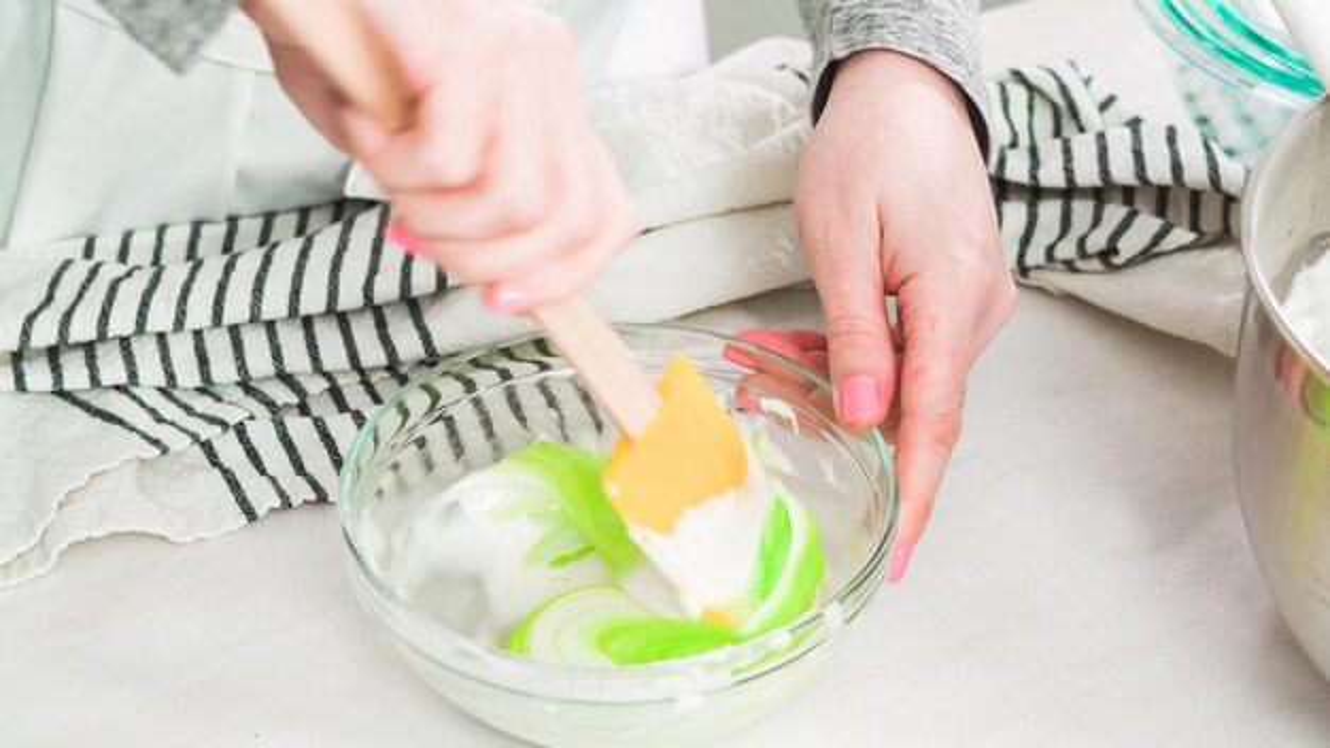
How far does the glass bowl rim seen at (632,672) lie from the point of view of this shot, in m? 0.794 meters
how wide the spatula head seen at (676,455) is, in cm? 4.9 centimeters
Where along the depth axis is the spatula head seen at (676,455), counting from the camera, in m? 0.827 meters
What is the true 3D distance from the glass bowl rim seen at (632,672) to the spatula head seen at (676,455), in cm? 7.6 centimeters
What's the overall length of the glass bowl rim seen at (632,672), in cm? 17.3 centimeters
